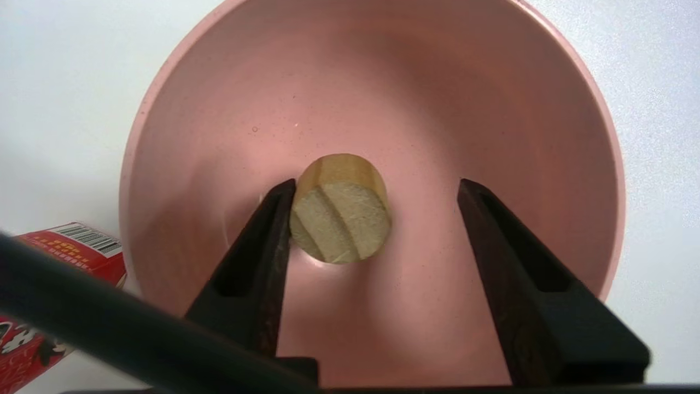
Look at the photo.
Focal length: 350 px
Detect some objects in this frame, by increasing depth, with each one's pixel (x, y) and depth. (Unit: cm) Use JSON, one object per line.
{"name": "wooden cylinder block", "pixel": [340, 213], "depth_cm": 12.3}
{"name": "red box", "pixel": [25, 353], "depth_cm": 12.3}
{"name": "pink bowl", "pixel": [435, 94], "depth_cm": 14.5}

